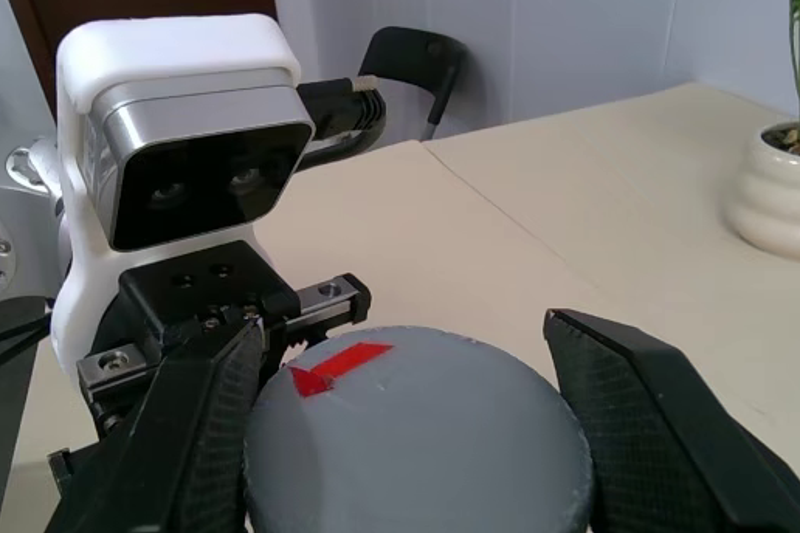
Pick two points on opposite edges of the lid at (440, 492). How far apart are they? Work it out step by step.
Real size ≈ 4.3 cm
Edges: (245, 492), (591, 492)
Size in pixels = 591 − 245 = 346 px
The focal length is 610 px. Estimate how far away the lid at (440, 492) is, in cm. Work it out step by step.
Distance from the camera = focal length × real size ÷ size in pixels = 610 × 4.3 ÷ 346 = 7.6 cm
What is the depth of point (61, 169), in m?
0.141
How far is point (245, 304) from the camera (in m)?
0.150
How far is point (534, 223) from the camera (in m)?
0.531
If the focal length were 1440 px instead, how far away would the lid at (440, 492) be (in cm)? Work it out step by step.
Distance from the camera = focal length × real size ÷ size in pixels = 1440 × 4.3 ÷ 346 = 17.9 cm
